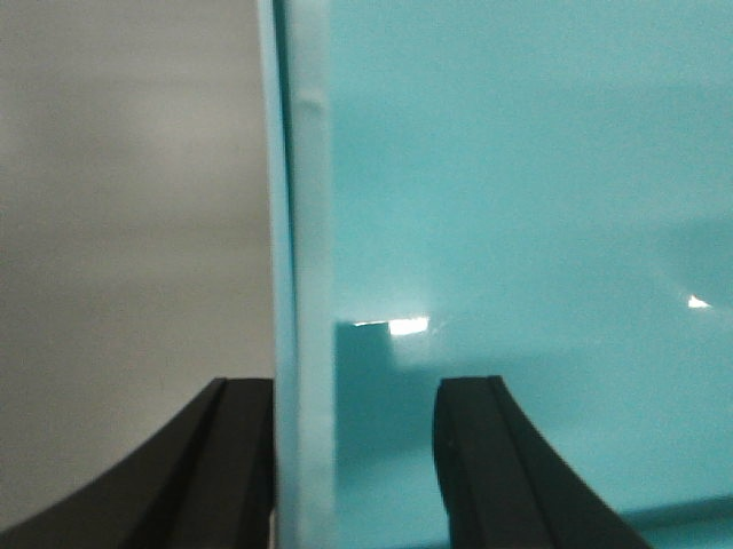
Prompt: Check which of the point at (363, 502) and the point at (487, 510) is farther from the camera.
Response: The point at (363, 502).

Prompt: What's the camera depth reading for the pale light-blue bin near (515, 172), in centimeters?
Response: 20.3 cm.

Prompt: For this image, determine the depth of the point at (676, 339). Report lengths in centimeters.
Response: 21.5 cm.

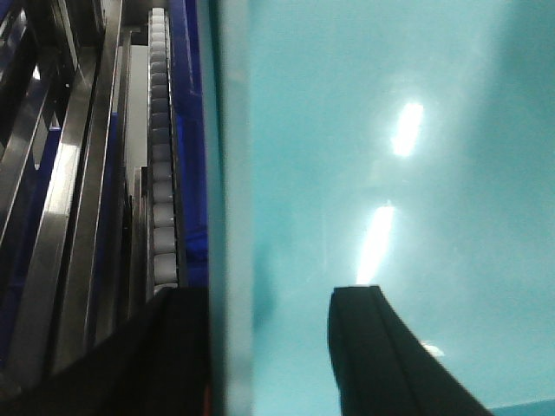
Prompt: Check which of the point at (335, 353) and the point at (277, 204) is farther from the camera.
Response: The point at (277, 204).

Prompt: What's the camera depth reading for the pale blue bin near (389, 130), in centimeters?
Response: 18.3 cm.

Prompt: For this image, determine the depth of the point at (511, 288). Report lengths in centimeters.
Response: 19.5 cm.

